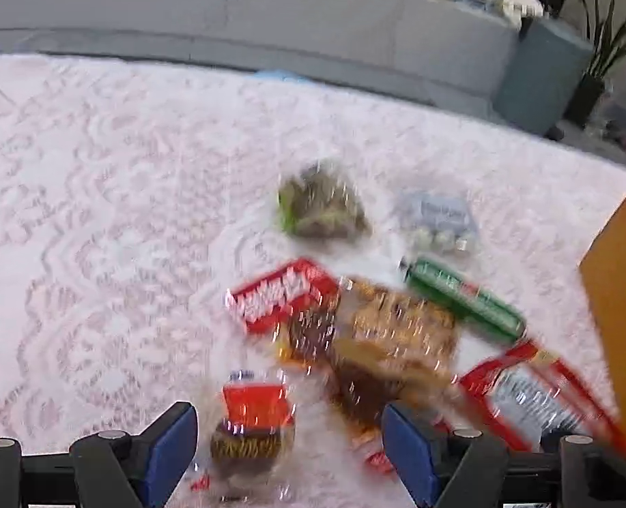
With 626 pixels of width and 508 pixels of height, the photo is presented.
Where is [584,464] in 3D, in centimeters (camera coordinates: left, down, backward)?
(-5.2, 3.9, -8.1)

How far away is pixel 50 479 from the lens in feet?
0.27

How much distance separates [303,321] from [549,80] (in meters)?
1.58

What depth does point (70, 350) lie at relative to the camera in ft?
0.79

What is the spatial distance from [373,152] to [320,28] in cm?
127.6

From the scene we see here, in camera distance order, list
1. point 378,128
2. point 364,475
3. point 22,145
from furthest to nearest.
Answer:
point 378,128 → point 22,145 → point 364,475

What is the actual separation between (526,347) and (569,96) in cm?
156.6

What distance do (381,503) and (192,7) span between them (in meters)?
1.58

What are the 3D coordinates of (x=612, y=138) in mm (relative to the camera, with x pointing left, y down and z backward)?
(-1306, -523, -1911)

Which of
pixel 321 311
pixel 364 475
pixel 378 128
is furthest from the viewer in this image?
pixel 378 128

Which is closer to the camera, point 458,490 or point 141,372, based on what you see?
point 458,490

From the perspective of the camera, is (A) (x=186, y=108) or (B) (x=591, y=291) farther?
(A) (x=186, y=108)

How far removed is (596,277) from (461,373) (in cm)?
17.6

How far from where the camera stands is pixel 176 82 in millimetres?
462

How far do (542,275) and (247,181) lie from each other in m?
0.25

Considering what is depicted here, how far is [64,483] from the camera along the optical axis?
8.2cm

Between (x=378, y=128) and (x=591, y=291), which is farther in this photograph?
(x=378, y=128)

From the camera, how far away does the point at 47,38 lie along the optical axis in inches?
54.00

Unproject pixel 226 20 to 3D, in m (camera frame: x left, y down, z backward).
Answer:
(0.266, -0.756, -1.497)

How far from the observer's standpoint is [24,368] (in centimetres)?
22.6

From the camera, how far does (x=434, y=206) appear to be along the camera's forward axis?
1.244ft

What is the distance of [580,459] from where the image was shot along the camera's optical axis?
82 mm

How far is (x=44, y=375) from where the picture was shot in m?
0.23
